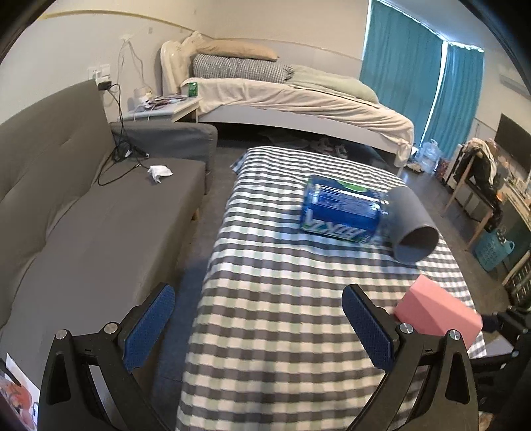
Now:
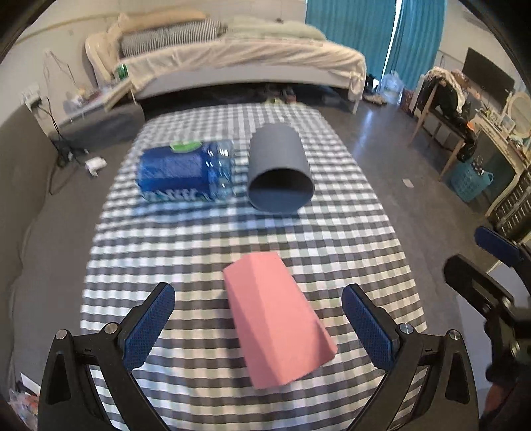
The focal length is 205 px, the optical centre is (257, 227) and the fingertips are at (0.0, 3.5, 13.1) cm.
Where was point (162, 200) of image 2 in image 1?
[317, 231]
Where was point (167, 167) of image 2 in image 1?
[345, 201]
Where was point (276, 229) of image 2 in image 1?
[406, 275]
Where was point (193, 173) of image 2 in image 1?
[367, 214]
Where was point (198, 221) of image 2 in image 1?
[351, 259]
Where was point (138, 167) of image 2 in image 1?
[312, 193]
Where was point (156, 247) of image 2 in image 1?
[316, 278]
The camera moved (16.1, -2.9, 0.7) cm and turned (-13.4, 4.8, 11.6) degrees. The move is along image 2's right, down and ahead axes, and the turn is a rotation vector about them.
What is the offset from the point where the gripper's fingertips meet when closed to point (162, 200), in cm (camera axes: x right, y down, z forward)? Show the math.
Same point in image 1: (317, 231)
Lens distortion: too large to triangulate
Estimated depth: about 22.7 cm
Right of the camera: about -11.6 cm
Down from the camera: about -3.3 cm
From the fingertips = (right, down, depth) - fingertips = (-11.6, -3.3, 22.7) - (0.0, 3.5, 13.1) = (-11.6, -6.8, 9.6) cm
Between the fingers? no
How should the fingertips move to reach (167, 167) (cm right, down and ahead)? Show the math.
Same point in image 1: (345, 201)
Lens distortion: too large to triangulate
Estimated depth: about 19.2 cm
Right of the camera: about -9.4 cm
Down from the camera: about -6.2 cm
From the fingertips = (right, down, depth) - fingertips = (-9.4, -6.2, 19.2) - (0.0, 3.5, 13.1) = (-9.4, -9.7, 6.1) cm
Between the fingers? no
